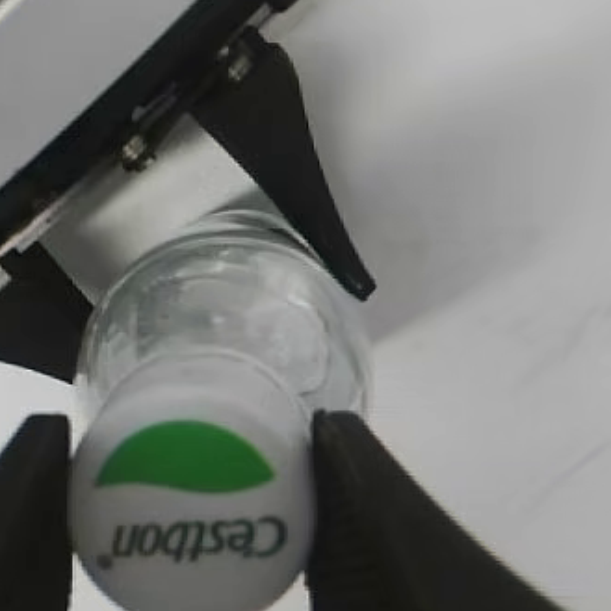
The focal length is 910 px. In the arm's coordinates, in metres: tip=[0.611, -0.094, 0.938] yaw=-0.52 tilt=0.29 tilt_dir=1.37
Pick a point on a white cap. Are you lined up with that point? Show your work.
White cap: at (192, 481)
Where the gripper would land: (194, 490)
Error right in the picture ≈ 0.002 m
Error up in the picture ≈ 0.007 m
Picture right, in the arm's axes = (cos(yaw), sin(yaw)) = (cos(-0.52), sin(-0.52)) = (0.868, -0.497)
Picture up, in the arm's axes = (-sin(yaw), cos(yaw)) = (0.497, 0.868)
Move = error right × picture right + error up × picture up = 0.002 × (0.868, -0.497) + 0.007 × (0.497, 0.868) = (0.005, 0.005) m
Target = tip + move = (0.611, -0.094) + (0.005, 0.005) = (0.616, -0.089) m
Distance to move = √(0.005² + 0.005²) = 0.007 m
Lined up (within 0.02 m)? 0.007 < 0.02, so yes
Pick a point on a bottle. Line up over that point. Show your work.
Bottle: at (233, 327)
Where the gripper would land: (194, 490)
Error right in the picture ≈ 0.005 m
Error up in the picture ≈ 0.016 m
Picture right, in the arm's axes = (cos(yaw), sin(yaw)) = (cos(-0.52), sin(-0.52)) = (0.868, -0.497)
Picture up, in the arm's axes = (-sin(yaw), cos(yaw)) = (0.497, 0.868)
Move = error right × picture right + error up × picture up = 0.005 × (0.868, -0.497) + 0.016 × (0.497, 0.868) = (0.012, 0.011) m
Target = tip + move = (0.611, -0.094) + (0.012, 0.011) = (0.623, -0.083) m
Distance to move = √(0.012² + 0.011²) = 0.016 m
Lined up before the move (within 0.02 m)? 0.016 < 0.02, so yes
